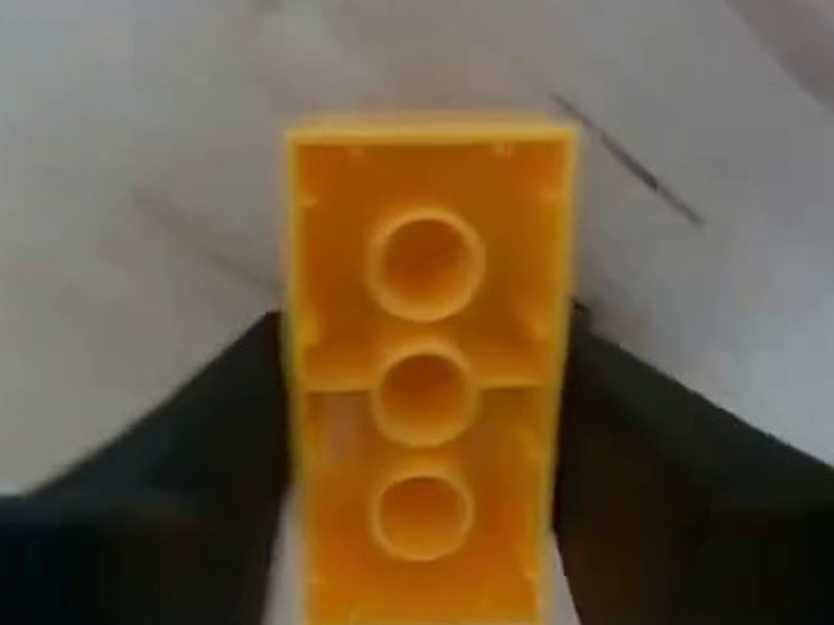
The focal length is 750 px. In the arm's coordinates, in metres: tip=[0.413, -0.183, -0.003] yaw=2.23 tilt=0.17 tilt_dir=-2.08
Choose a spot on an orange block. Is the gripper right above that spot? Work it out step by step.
Orange block: at (427, 329)
Going straight down, the gripper lands at: (404, 345)
Error right in the picture ≈ 0.002 m
Error up in the picture ≈ 0.010 m
Picture right, in the arm's axes = (cos(yaw), sin(yaw)) = (cos(2.23), sin(2.23)) = (-0.612, 0.790)
Picture up, in the arm's axes = (-sin(yaw), cos(yaw)) = (-0.790, -0.612)
Move = error right × picture right + error up × picture up = 0.002 × (-0.612, 0.790) + 0.010 × (-0.790, -0.612) = (-0.009, -0.005) m
Goal = tip + move = (0.413, -0.183) + (-0.009, -0.005) = (0.404, -0.188) m
Distance to move = √((-0.009)² + (-0.005)²) = 0.010 m
Lined up (within 0.02 m)? 0.010 < 0.02, so yes
